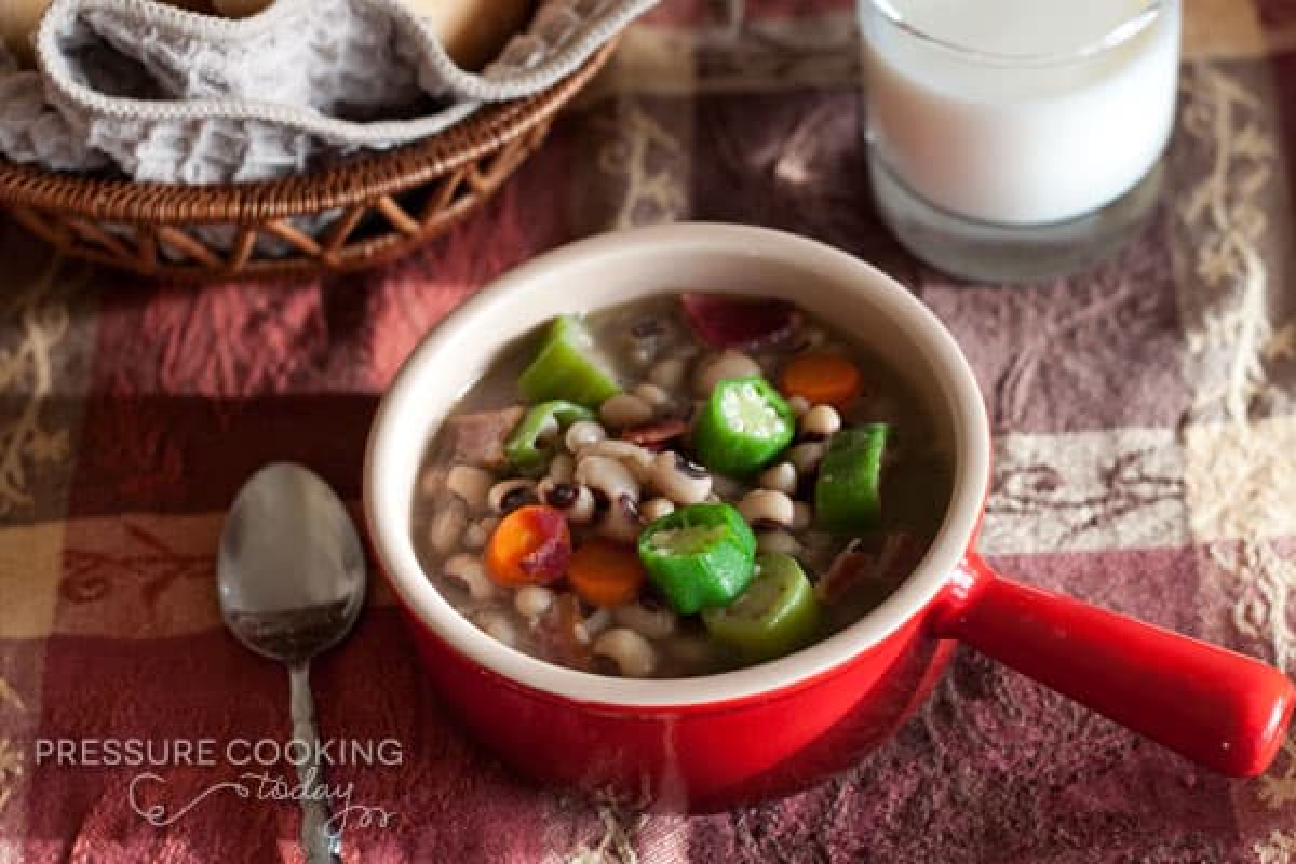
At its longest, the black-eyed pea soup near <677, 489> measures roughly 12cm.
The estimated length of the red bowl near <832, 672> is 20cm.
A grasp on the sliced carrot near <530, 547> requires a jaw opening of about 2cm.
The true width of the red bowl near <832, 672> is 12cm.
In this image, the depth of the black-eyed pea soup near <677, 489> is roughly 62cm.
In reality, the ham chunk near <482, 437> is 2cm wide.
